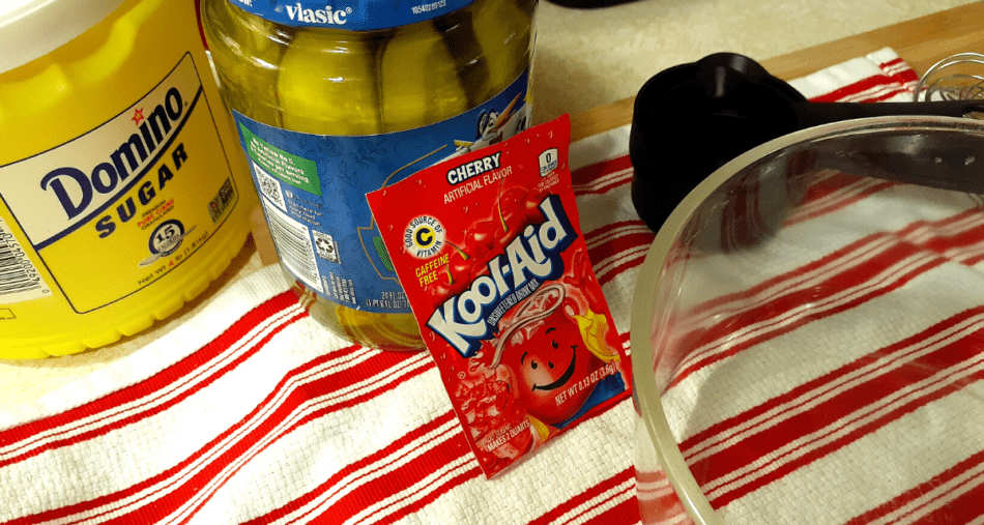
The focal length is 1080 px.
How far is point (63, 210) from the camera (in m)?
0.346
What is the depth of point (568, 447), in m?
0.369
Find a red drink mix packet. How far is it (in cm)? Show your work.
Location: (504, 292)
Edges: (470, 152), (545, 441)
Apparent size = sqrt((545 - 470)^2 + (441 - 152)^2) = 299 px
True size ≈ 9.8 cm
Distance = focal length * true size / apparent size = 1080 * 9.8 / 299 = 35.4 cm
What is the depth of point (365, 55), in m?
0.311
